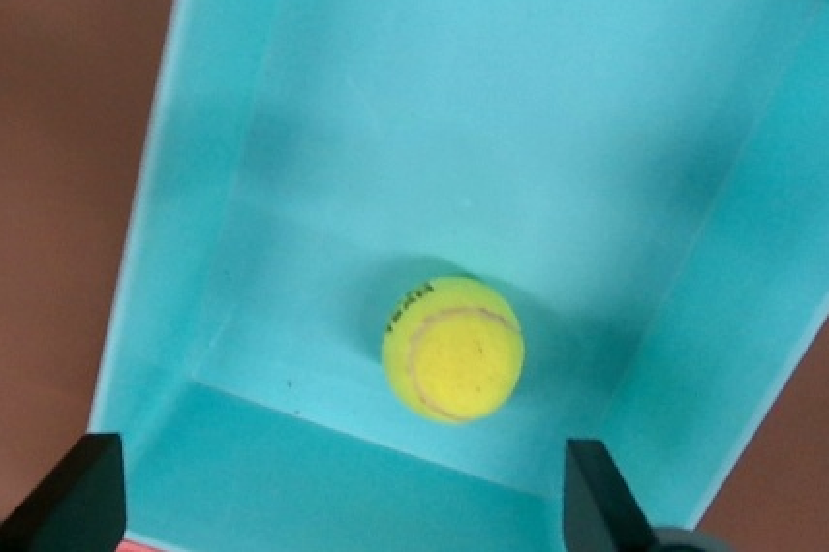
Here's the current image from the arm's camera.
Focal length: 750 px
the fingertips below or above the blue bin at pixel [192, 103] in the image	below
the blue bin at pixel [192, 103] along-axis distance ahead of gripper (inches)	5.0
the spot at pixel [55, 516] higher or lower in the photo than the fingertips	lower
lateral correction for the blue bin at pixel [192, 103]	left
